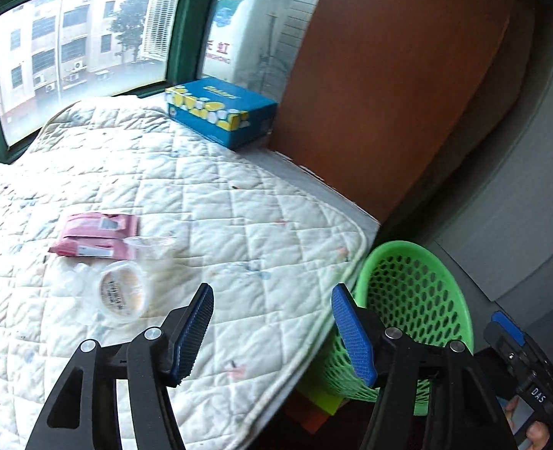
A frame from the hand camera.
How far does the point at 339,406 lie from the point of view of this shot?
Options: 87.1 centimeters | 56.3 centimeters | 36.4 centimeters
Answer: 36.4 centimeters
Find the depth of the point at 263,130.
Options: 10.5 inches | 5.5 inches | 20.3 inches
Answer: 20.3 inches
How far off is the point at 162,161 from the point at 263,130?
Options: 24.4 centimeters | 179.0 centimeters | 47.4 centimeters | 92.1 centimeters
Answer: 24.4 centimeters
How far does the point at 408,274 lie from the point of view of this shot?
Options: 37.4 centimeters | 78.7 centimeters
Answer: 37.4 centimeters
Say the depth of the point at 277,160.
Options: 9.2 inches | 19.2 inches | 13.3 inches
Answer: 19.2 inches
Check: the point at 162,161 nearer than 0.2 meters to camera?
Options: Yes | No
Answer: No
